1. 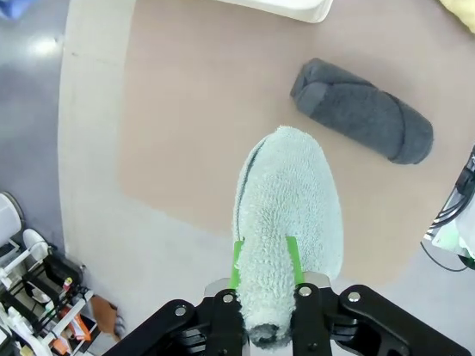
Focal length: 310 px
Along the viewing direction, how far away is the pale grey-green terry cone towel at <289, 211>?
16.4 centimeters
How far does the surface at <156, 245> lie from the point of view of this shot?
188.4 centimeters
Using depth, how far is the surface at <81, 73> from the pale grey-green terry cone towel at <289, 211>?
174.4 centimeters
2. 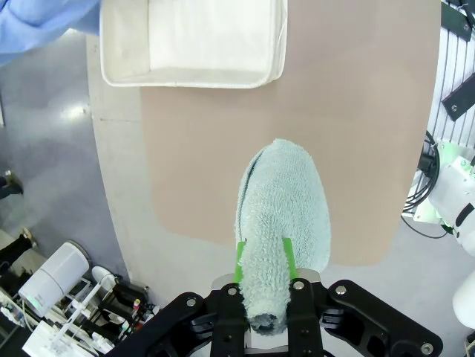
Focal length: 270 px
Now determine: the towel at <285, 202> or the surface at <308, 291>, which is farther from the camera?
the towel at <285, 202>
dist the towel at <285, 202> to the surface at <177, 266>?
213.7 centimeters
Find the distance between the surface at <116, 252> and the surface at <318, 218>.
252.8 centimeters
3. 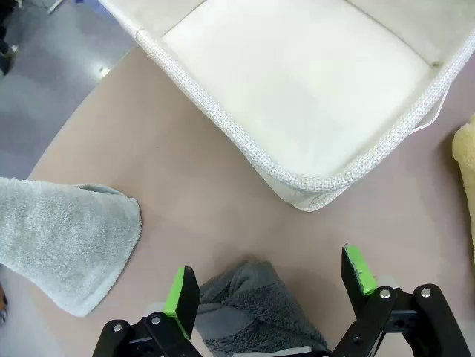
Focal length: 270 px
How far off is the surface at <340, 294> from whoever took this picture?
21.9 centimeters
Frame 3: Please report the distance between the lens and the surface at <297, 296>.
22.9 centimeters
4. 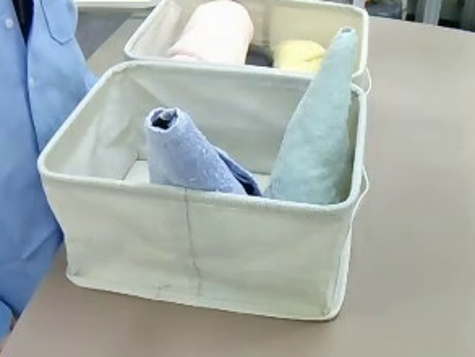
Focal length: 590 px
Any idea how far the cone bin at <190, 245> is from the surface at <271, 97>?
21.9 centimeters
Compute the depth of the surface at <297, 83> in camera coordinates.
62.9 centimeters
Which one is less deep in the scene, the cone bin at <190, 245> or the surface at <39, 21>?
the cone bin at <190, 245>
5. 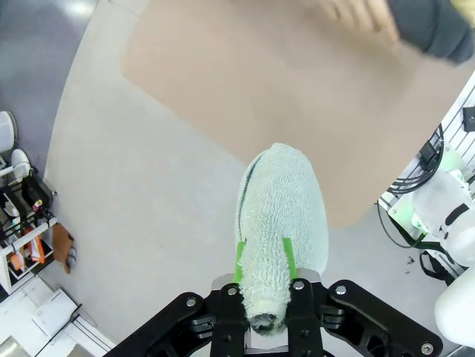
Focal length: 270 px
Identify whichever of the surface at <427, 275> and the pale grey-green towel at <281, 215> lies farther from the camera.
the surface at <427, 275>
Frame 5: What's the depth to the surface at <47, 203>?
199.2 centimeters
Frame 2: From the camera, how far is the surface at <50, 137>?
194.5 centimeters
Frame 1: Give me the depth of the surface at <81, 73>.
152.9 centimeters
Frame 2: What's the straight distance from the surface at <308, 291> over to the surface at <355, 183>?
46.2 centimeters
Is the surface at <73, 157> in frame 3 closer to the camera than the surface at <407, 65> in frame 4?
yes
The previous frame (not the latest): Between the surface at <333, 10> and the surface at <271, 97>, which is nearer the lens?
the surface at <271, 97>
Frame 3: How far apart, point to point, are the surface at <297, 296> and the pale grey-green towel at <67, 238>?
20.8 centimeters
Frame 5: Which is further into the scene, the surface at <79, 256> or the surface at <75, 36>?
the surface at <79, 256>
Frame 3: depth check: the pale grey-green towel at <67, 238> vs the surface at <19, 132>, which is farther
the surface at <19, 132>
